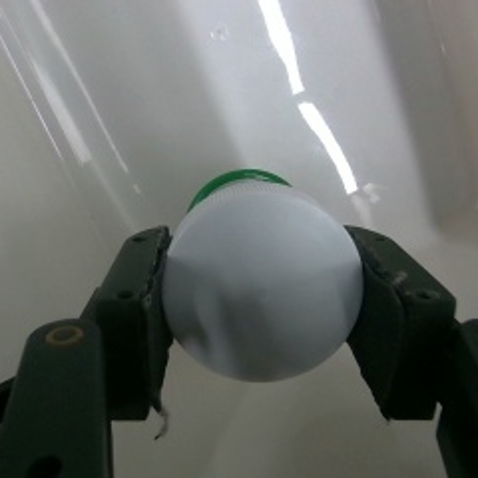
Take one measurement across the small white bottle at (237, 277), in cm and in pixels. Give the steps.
Physical size ≈ 4.0 cm
Edge pixels: (165, 265), (361, 300)
Size in pixels = √((361 − 165)² + (300 − 265)²) = 199 px
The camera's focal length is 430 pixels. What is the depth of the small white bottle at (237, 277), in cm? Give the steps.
Distance = focal length × physical size / size in pixels = 430 × 4.0 / 199 = 8.6 cm
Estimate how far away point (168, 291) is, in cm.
8.8
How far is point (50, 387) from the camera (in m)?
0.06
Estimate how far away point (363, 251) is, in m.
0.09
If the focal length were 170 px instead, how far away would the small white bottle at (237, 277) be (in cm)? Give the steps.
Distance = focal length × physical size / size in pixels = 170 × 4.0 / 199 = 3.4 cm
